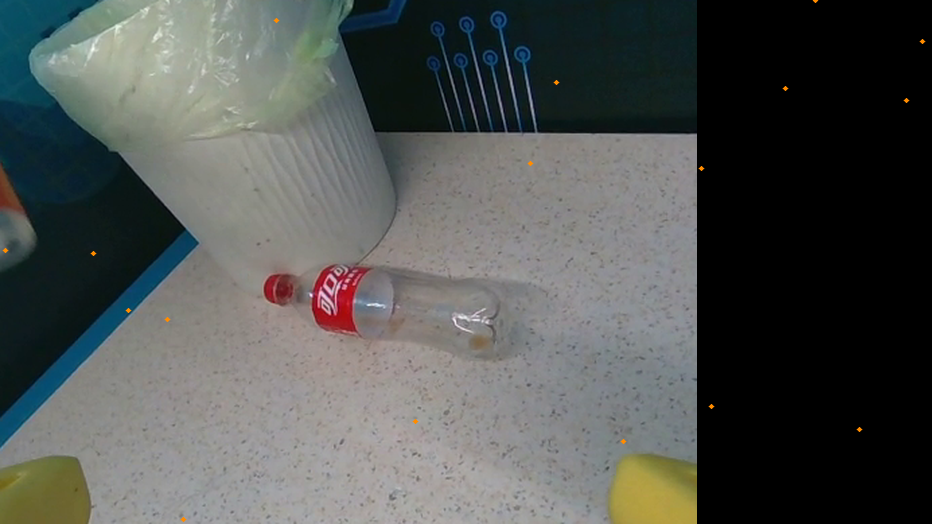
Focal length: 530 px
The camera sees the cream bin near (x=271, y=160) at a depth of 44.8 cm.
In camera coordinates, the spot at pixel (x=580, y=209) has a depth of 48.3 cm.
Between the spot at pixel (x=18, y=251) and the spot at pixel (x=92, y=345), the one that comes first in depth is the spot at pixel (x=18, y=251).
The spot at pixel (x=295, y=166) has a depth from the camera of 46.1 cm.
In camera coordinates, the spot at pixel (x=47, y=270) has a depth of 66.7 cm.
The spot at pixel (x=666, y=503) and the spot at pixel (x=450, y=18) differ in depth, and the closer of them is the spot at pixel (x=666, y=503).
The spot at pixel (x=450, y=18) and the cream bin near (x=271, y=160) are 27.8 cm apart.
